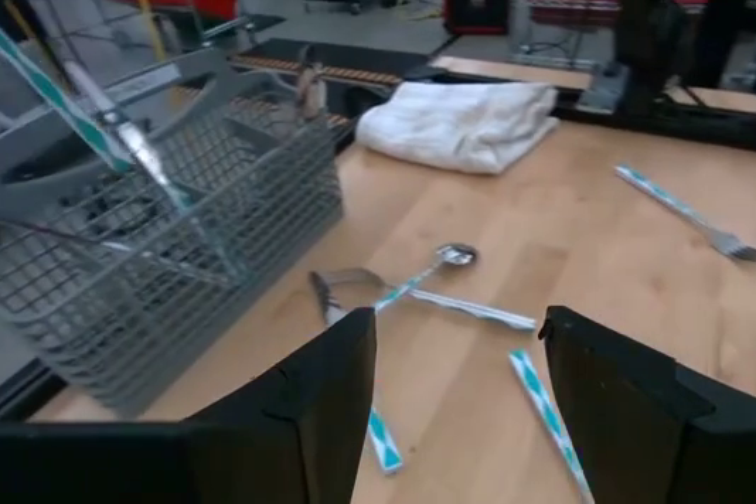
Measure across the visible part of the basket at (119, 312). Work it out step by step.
Actual size ≈ 28.1 cm
Edges: (37, 351), (293, 101)
Apparent size = √((293 − 37)² + (351 − 101)²) = 358 px
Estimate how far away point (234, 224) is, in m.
0.40
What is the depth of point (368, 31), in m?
3.53
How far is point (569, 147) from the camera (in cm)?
62.5
